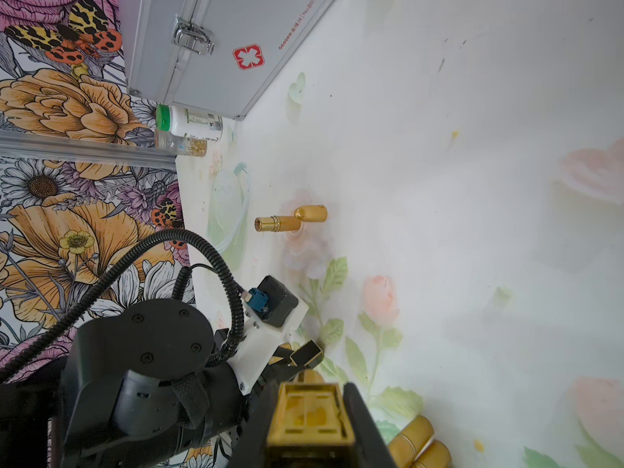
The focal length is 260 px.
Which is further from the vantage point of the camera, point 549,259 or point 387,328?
point 387,328

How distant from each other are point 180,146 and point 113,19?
0.658ft

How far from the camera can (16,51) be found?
441 millimetres

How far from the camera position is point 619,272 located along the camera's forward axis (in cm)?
14.3

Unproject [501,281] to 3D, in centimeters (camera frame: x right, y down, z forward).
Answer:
(13.3, 3.2, 18.4)

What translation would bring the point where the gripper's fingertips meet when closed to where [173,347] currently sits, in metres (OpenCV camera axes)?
(-0.085, 0.011, 0.065)

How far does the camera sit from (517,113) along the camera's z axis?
17.4 cm

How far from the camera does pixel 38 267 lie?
61.5cm

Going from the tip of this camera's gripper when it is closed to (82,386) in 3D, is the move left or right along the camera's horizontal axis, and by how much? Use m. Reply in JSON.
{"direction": "left", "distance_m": 0.112}

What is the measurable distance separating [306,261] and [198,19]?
273 millimetres

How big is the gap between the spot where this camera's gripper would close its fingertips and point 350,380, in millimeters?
238

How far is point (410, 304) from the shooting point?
0.238m

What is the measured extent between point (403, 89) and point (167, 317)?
0.251 meters

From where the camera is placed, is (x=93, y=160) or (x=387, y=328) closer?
(x=387, y=328)

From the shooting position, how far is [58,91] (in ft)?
1.747

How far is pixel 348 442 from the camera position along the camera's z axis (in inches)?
2.63

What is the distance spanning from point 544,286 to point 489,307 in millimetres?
36

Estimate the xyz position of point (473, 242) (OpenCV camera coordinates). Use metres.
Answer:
(0.120, 0.006, 0.197)

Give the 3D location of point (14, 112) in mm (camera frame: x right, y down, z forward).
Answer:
(-638, -242, 564)

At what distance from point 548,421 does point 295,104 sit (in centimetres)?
36.8

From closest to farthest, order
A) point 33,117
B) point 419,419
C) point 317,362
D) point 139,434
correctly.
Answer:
point 139,434, point 419,419, point 317,362, point 33,117

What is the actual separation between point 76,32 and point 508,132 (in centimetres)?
62.1

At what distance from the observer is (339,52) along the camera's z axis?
0.285 meters

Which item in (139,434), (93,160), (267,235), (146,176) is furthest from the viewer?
(146,176)

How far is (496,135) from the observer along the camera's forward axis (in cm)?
18.3

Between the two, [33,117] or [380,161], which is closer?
[380,161]

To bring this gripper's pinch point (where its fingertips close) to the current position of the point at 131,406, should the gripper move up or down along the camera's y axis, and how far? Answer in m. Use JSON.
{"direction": "down", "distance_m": 0.034}
